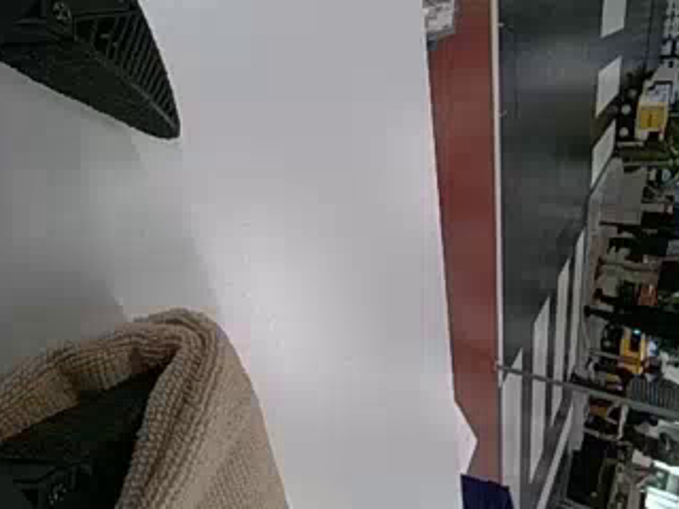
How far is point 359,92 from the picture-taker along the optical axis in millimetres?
288

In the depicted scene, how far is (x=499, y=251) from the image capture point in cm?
299.0

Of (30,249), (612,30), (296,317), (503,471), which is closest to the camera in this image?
(30,249)

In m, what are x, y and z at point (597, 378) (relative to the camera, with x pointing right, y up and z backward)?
(3.559, -1.716, -6.148)

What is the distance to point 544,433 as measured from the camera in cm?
480.3

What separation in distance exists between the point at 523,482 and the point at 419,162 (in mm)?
4885

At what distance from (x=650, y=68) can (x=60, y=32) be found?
9.88 metres

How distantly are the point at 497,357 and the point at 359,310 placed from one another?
3215mm

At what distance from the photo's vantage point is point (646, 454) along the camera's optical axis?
18.675 feet

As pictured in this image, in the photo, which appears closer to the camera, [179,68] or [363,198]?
[179,68]

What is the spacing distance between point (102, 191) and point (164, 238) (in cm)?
3.1

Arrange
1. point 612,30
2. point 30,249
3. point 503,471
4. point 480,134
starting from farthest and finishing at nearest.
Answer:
1. point 612,30
2. point 503,471
3. point 480,134
4. point 30,249

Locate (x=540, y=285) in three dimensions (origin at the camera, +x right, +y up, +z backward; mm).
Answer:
(1750, -269, -3923)

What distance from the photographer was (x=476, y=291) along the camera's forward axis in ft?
9.33

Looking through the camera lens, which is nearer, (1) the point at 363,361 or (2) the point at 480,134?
(1) the point at 363,361

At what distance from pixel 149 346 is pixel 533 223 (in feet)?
12.30

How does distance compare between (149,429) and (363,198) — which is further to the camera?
(363,198)

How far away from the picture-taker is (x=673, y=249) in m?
6.18

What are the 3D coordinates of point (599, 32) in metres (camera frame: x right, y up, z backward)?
(2.764, 2.361, -4.708)

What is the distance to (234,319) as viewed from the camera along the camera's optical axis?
23.2 centimetres

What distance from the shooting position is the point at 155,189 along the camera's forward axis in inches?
7.44

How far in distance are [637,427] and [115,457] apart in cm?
735.9

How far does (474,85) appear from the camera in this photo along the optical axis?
95.42 inches
